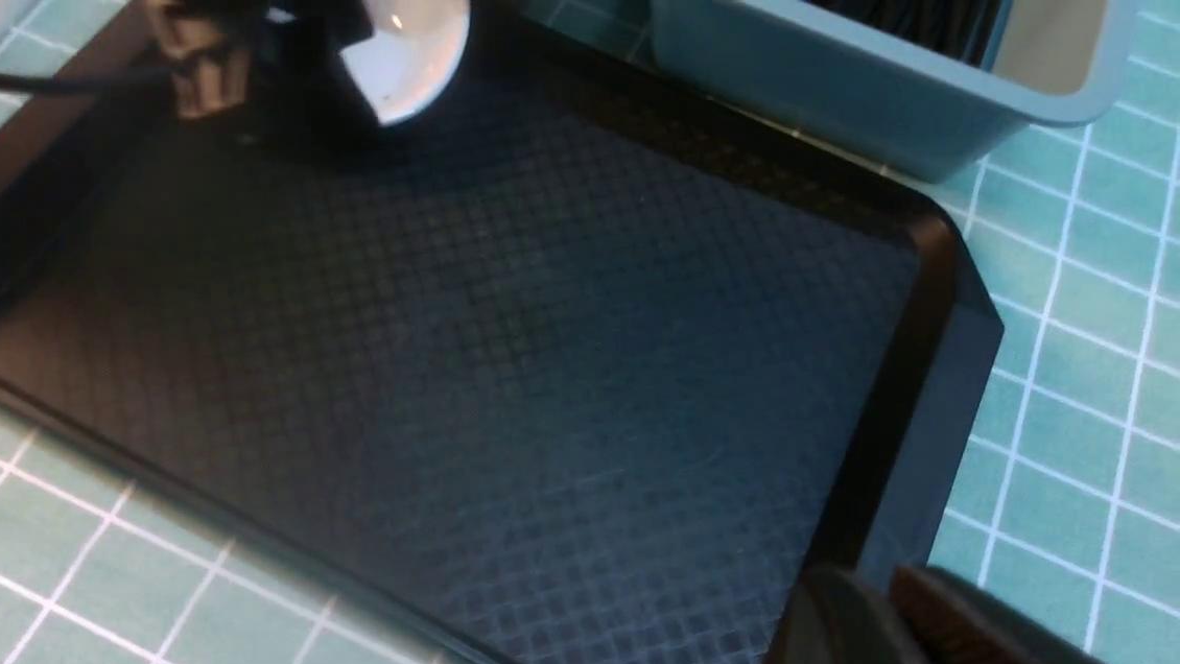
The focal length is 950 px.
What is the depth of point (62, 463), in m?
0.39
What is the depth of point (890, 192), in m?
0.48
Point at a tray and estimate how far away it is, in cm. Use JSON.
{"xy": [546, 351], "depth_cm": 43.1}
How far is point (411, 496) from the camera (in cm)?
39.5
